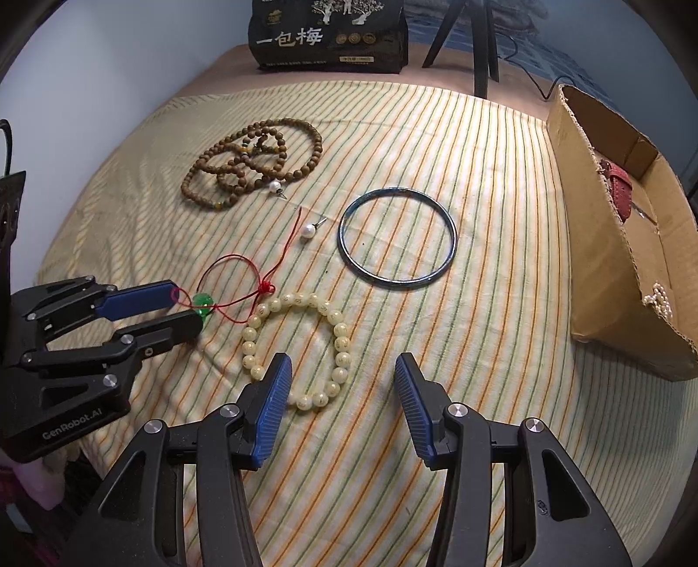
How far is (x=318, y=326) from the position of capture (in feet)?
0.45

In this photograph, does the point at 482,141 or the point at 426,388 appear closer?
the point at 426,388

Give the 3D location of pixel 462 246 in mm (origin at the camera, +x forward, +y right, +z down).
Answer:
(146, 70, -26)

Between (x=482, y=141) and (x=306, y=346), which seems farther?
(x=482, y=141)

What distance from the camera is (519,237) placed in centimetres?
14.3

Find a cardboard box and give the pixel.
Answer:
[611, 279]

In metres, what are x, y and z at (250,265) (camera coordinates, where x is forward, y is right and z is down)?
(0.158, -0.057, -0.015)

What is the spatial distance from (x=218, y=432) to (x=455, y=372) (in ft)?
0.35

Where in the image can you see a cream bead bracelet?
(340, 343)

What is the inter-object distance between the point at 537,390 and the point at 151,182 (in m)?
0.37

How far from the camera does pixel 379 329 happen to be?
0.437 ft

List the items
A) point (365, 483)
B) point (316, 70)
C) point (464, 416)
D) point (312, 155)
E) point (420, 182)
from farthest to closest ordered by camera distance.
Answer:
point (316, 70)
point (312, 155)
point (420, 182)
point (365, 483)
point (464, 416)

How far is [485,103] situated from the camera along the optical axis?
0.21m

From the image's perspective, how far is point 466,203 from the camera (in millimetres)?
157

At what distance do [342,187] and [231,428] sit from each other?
157 mm

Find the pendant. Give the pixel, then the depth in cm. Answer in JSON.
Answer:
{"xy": [202, 300], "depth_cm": 15.4}

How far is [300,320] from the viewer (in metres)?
0.14

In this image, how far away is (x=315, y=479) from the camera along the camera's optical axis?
10.6 cm

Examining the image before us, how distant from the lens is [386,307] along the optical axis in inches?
5.41

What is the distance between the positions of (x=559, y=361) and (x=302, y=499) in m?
0.15
